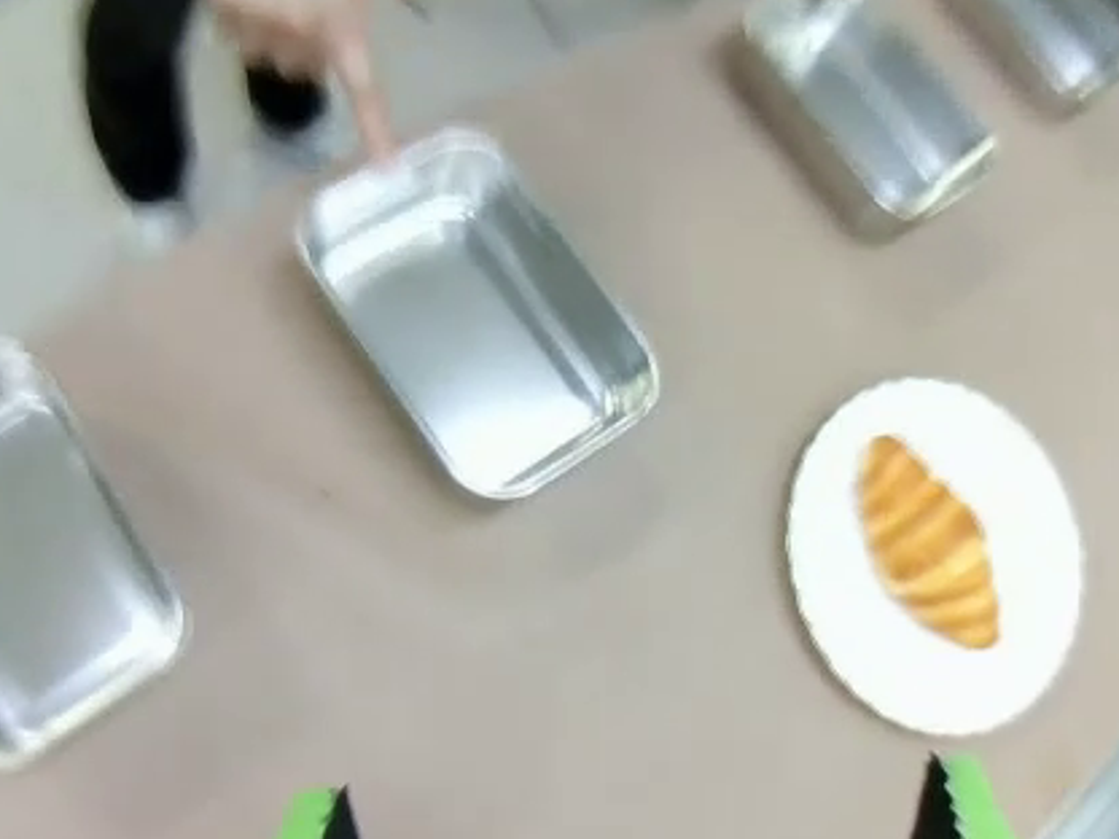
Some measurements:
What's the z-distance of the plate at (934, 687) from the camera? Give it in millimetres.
~554 millimetres
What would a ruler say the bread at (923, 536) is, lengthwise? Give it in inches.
~5.2 inches
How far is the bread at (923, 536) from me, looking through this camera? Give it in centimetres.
~54.6 centimetres
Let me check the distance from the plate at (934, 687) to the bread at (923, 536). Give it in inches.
~3.6 inches
